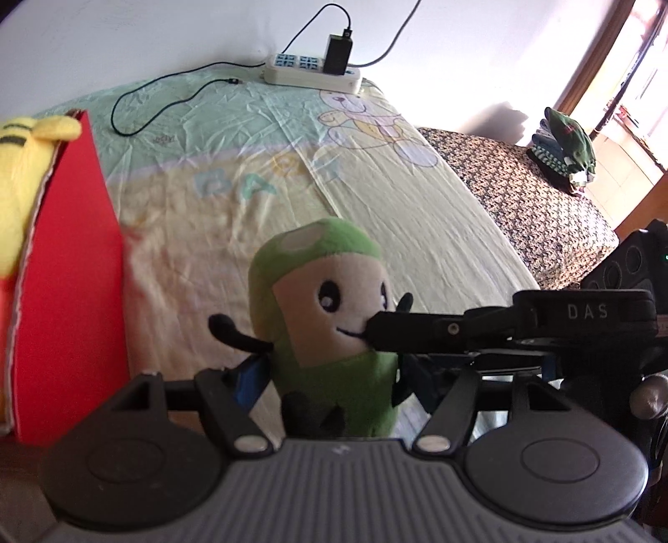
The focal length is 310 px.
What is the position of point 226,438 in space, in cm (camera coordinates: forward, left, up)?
(6.0, 2.7, -3.7)

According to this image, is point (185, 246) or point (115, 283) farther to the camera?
point (185, 246)

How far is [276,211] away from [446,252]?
0.565ft

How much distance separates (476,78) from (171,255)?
87.9 centimetres

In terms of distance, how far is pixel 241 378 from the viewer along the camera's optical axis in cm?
10.5

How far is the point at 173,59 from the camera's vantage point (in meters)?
0.39

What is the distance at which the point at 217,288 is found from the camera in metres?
0.22

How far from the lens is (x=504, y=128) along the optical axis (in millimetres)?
913

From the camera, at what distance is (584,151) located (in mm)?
722

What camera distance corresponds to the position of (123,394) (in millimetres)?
71

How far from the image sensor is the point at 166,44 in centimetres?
35.7

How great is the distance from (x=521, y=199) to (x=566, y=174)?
307 mm

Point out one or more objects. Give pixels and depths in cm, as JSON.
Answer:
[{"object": "bed", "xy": [417, 217], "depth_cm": 32.0}, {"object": "green plush toy", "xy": [330, 334], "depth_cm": 12.3}]

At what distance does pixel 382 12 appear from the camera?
46.1cm

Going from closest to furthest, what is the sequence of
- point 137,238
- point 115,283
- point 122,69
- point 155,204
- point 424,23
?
point 115,283, point 137,238, point 155,204, point 122,69, point 424,23

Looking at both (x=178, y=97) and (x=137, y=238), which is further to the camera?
(x=178, y=97)

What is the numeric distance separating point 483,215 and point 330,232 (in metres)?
0.30

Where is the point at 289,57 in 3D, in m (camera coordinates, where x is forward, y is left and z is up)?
(0.445, 0.098, 0.388)
